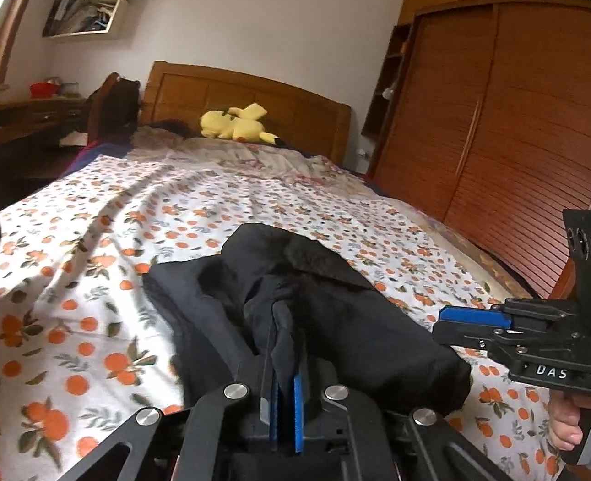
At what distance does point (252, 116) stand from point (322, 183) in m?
0.695

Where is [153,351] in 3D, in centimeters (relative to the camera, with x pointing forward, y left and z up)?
(23.5, 13.9, -10.6)

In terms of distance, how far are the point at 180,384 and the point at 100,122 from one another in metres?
1.209

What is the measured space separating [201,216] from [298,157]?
46.90 inches

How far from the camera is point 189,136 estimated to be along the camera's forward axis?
4.889 ft

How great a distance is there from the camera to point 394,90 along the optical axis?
1.644 metres

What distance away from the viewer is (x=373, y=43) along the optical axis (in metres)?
1.860

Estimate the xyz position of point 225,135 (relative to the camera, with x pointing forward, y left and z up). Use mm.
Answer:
(1581, 413, 633)

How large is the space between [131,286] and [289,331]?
0.889 feet

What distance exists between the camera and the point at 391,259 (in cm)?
66.9

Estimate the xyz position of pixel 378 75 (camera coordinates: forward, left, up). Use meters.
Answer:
(2.001, -0.693, 1.390)

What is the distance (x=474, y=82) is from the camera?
3.477 ft

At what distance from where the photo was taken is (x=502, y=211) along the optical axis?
93.1 cm

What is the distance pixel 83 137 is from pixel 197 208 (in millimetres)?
1172

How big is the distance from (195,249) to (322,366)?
1.302 feet

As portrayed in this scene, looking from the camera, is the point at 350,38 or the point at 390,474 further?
the point at 350,38

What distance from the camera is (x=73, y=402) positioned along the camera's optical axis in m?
0.142

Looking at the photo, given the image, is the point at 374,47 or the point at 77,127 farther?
the point at 374,47

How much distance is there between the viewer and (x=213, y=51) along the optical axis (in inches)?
62.78

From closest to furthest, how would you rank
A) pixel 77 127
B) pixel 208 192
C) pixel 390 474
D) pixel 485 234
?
pixel 390 474 < pixel 208 192 < pixel 485 234 < pixel 77 127

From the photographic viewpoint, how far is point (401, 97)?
1.640m

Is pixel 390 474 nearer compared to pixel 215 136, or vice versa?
pixel 390 474

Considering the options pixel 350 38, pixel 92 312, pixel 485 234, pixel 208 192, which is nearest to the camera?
pixel 92 312
